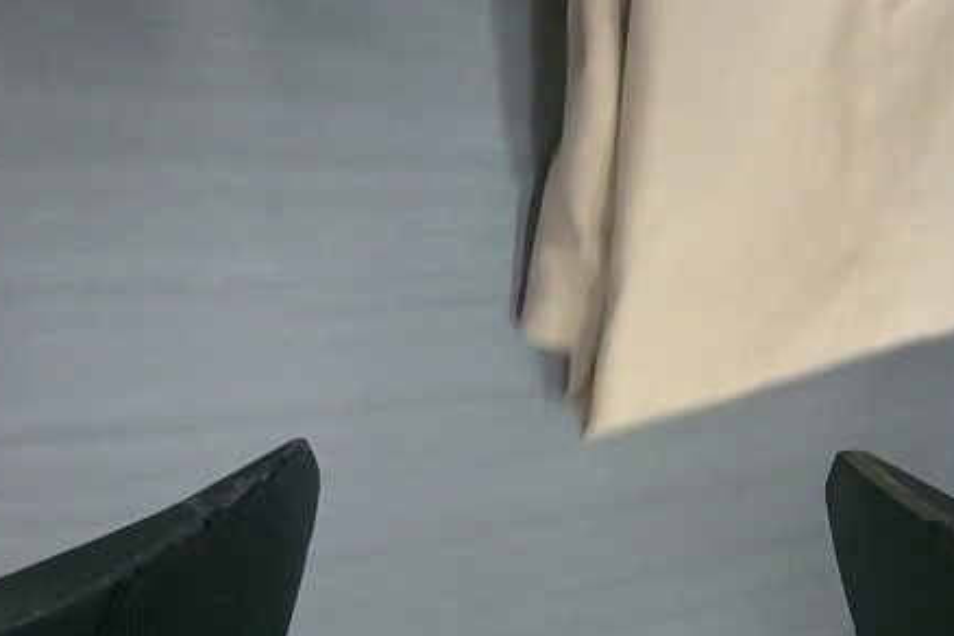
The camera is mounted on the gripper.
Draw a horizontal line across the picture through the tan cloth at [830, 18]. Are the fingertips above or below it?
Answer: In the picture, the fingertips are below the tan cloth at [830, 18].
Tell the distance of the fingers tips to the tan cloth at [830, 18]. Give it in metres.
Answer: Close to 0.217 metres.
